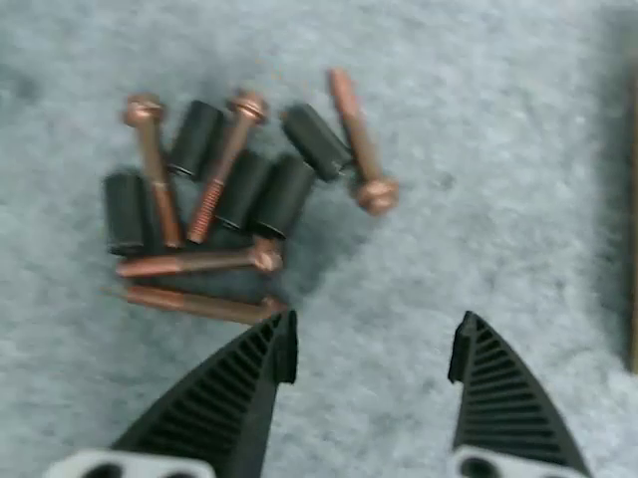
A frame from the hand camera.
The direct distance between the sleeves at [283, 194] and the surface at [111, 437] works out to 12.5 centimeters.
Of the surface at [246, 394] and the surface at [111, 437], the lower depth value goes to the surface at [246, 394].
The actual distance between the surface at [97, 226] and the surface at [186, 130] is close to 6.1 centimeters.
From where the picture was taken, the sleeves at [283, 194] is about 19.5 centimeters away.
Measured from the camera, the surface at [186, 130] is 20.3 centimeters away.
